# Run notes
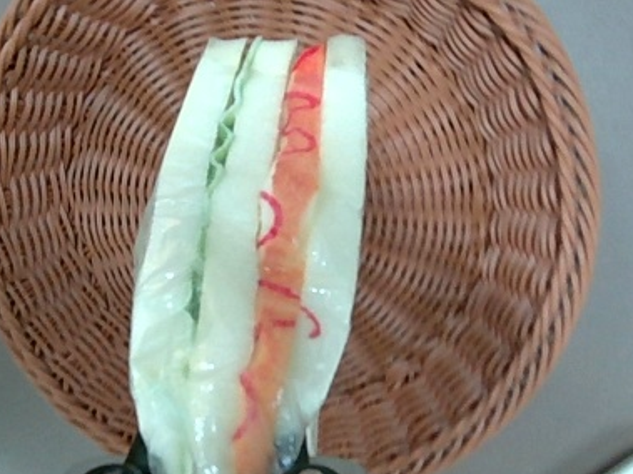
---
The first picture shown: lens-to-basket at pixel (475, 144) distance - 316 mm
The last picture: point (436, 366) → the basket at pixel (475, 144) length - 112 mm
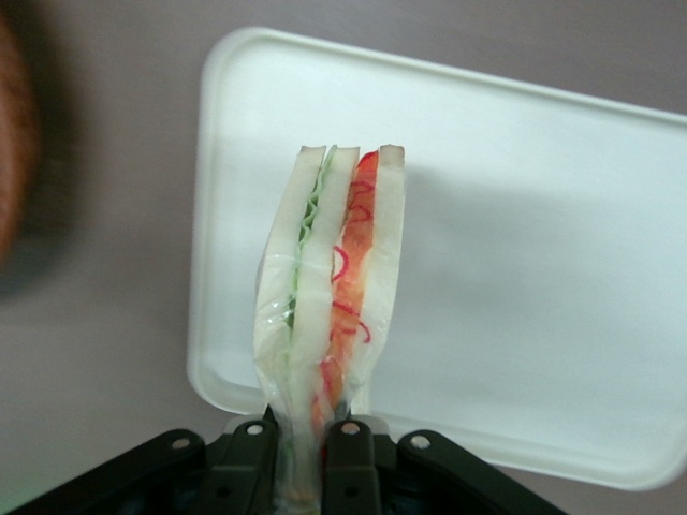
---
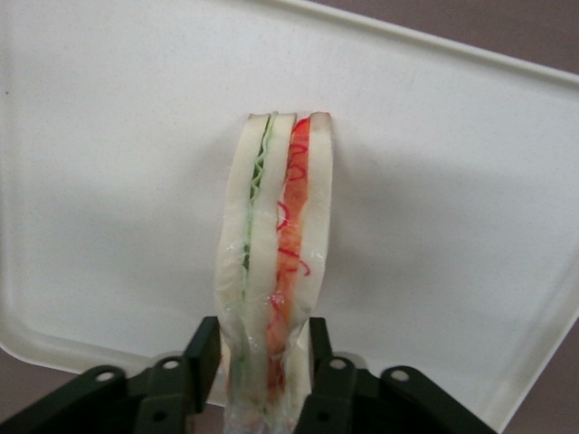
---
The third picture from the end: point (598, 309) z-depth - 342 mm
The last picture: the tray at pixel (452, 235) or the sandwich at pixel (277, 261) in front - the sandwich
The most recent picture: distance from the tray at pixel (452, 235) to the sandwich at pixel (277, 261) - 124 mm
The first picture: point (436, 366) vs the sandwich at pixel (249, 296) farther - point (436, 366)
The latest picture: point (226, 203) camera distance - 164 mm
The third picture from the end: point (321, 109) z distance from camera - 172 mm
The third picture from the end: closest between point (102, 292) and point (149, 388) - point (149, 388)
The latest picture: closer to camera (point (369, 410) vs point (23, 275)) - point (369, 410)
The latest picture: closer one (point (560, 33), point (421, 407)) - point (421, 407)
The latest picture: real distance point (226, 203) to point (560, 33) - 185 mm
